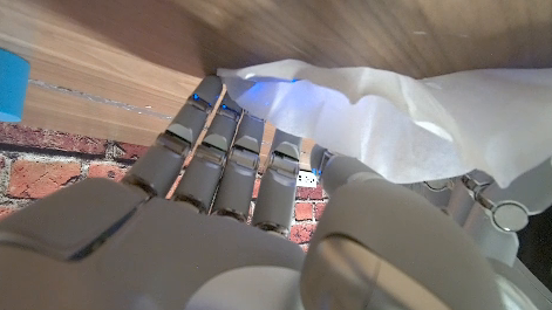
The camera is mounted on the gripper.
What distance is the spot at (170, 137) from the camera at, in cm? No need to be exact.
About 11 cm
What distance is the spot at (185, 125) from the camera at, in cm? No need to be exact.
About 11 cm
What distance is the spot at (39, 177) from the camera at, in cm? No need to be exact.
About 36 cm
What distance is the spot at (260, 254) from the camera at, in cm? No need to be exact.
About 7 cm
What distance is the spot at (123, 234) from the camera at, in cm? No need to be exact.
About 6 cm
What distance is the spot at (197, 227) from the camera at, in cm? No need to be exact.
About 7 cm
